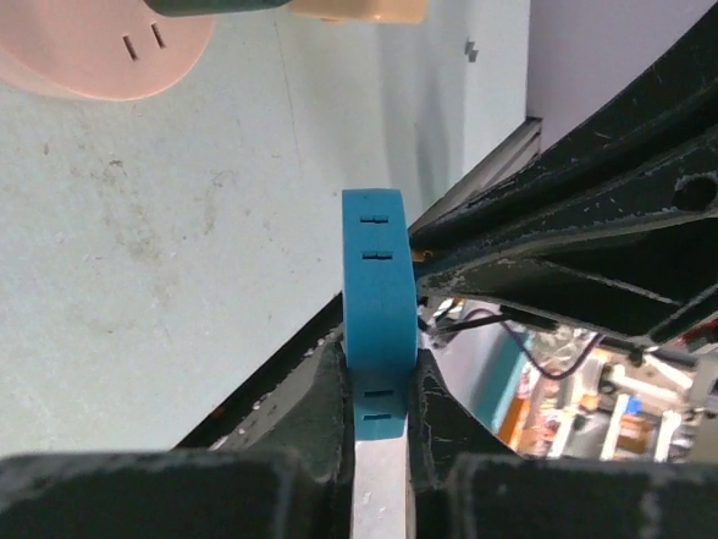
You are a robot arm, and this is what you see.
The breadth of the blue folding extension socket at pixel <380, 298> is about 0.016 meters.
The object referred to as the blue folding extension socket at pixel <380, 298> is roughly 0.065 meters long.
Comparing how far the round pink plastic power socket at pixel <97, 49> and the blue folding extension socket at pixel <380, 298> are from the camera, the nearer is the blue folding extension socket.
